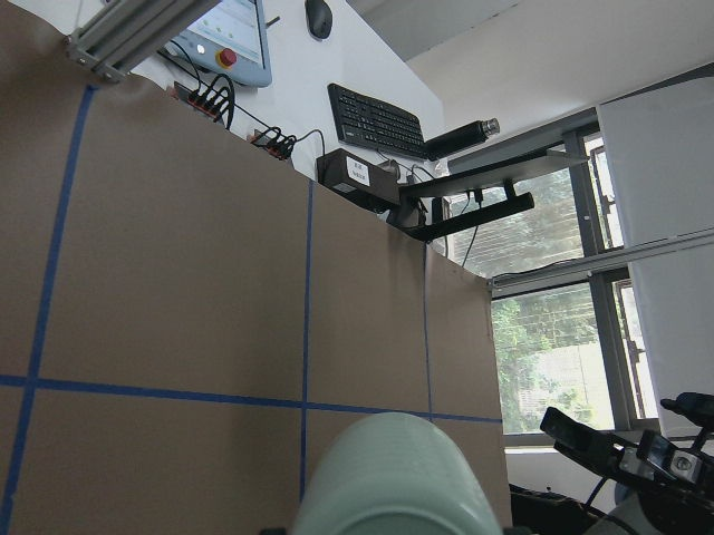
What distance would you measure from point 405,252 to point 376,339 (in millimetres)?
243

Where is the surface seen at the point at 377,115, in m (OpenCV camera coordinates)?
(0.058, -0.433, 1.450)

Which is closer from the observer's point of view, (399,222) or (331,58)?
(399,222)

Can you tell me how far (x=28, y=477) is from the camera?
0.480 metres

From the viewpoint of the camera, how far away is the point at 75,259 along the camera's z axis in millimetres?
563

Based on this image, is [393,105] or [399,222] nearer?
[399,222]

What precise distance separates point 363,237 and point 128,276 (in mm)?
513

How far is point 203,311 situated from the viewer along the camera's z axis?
710mm

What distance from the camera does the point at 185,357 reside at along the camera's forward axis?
0.675 meters

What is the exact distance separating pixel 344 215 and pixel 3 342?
626 mm

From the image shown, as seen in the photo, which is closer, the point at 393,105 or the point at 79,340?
the point at 79,340

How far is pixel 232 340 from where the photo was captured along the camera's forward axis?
0.743 meters

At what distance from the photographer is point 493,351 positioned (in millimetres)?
1494

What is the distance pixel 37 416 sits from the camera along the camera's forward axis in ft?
1.630

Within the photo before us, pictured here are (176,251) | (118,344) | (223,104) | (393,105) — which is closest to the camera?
(118,344)

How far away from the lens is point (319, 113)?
1.246 metres

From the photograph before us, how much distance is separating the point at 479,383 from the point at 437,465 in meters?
1.267

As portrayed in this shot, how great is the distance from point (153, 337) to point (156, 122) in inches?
11.23

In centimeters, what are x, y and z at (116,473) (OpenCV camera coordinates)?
(-26.2, 22.2, 56.3)

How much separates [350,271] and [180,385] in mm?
419

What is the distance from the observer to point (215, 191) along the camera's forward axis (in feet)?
2.509

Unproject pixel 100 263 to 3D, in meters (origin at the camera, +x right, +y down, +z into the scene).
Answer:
(-0.292, -0.007, 0.589)

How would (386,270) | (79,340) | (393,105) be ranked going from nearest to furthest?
1. (79,340)
2. (386,270)
3. (393,105)
